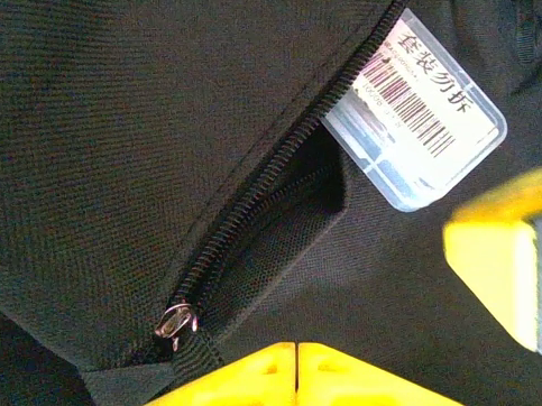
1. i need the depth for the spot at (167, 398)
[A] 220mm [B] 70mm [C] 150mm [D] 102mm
B
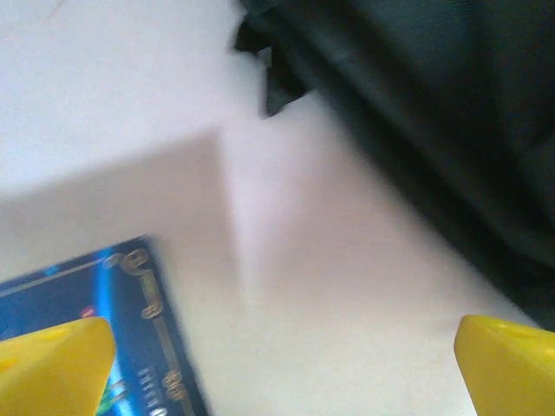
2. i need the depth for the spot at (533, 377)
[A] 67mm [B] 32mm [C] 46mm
A
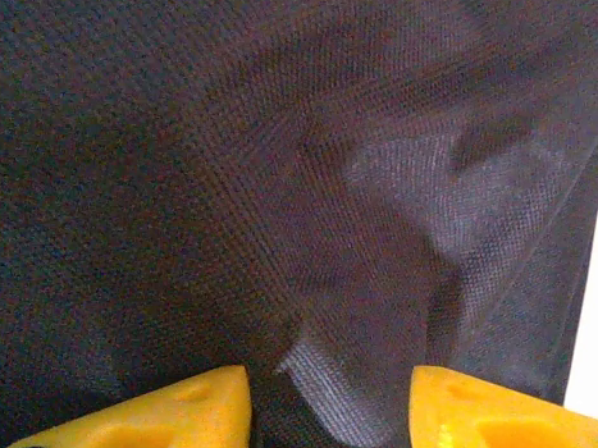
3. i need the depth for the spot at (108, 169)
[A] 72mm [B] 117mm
A
